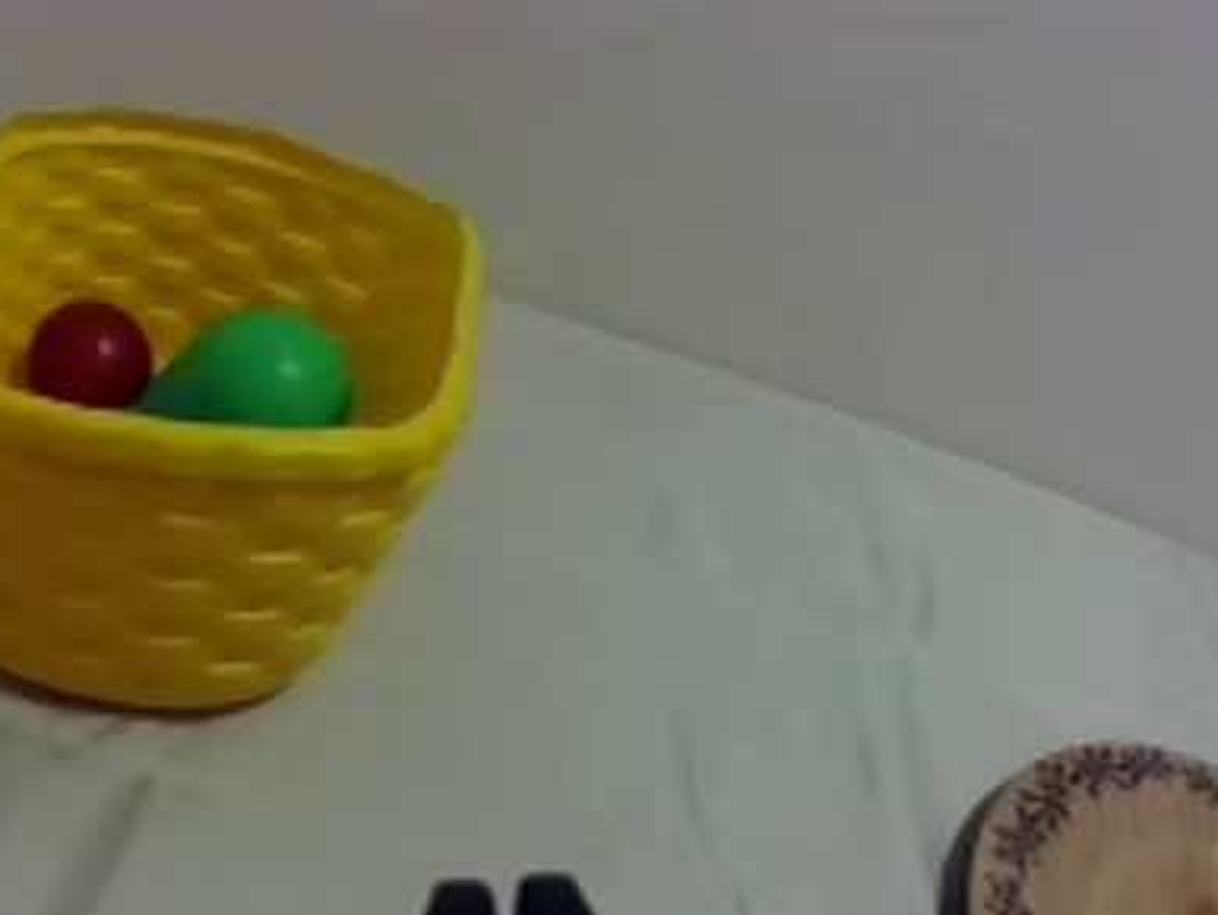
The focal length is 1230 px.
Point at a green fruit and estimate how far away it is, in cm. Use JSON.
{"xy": [261, 375], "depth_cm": 42.1}
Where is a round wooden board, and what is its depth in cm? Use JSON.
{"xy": [1153, 875], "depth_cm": 40.2}
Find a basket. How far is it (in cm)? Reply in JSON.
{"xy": [140, 552], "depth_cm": 31.4}
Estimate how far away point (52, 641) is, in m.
0.34
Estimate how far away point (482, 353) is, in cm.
60.5
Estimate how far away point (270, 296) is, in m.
0.48
